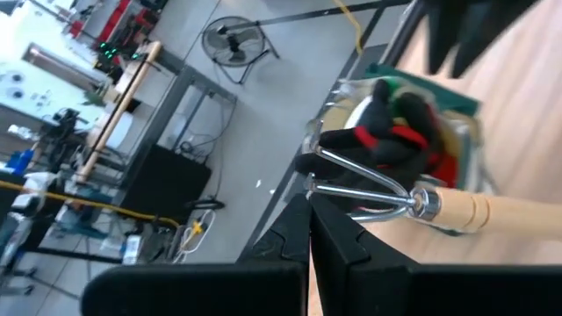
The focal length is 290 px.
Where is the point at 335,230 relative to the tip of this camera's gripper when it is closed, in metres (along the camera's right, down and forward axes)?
(0.003, -0.001, -0.035)

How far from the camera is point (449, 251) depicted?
335mm

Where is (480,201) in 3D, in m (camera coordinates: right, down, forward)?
(0.089, 0.018, 0.127)

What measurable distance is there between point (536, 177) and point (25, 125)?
536.6cm

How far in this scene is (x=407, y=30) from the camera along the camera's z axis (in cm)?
50.7

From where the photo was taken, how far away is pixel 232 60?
270.2 cm

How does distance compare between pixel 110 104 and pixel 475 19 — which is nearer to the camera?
pixel 475 19

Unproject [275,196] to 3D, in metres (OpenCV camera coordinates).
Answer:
(-0.053, 0.229, 1.836)

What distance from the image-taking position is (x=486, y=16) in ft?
0.677

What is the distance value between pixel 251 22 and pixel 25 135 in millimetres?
3773

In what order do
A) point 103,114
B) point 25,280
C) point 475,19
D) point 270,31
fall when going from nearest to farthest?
point 475,19, point 103,114, point 270,31, point 25,280

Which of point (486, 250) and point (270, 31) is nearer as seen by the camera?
point (486, 250)

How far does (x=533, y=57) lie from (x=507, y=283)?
461mm

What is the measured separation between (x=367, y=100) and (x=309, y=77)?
192.2 cm

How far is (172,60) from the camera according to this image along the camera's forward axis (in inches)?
95.63

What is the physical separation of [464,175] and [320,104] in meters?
1.727

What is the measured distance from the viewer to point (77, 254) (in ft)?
8.104

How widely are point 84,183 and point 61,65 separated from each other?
9.540 feet

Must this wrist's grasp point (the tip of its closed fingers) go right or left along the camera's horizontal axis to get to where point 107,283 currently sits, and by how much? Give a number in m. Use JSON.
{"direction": "left", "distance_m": 0.032}

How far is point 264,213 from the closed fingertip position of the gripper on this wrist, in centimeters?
175.8

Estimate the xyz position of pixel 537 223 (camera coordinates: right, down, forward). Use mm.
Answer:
(116, 29, 128)

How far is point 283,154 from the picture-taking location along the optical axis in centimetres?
195.1

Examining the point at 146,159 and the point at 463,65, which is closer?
the point at 463,65

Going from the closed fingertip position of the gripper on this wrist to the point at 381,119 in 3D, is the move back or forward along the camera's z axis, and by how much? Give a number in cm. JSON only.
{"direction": "forward", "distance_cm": 14.0}

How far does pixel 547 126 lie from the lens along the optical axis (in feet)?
1.050

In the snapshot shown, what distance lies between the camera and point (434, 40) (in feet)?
0.800

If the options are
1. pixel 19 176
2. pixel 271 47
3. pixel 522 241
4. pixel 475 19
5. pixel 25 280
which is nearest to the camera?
pixel 475 19
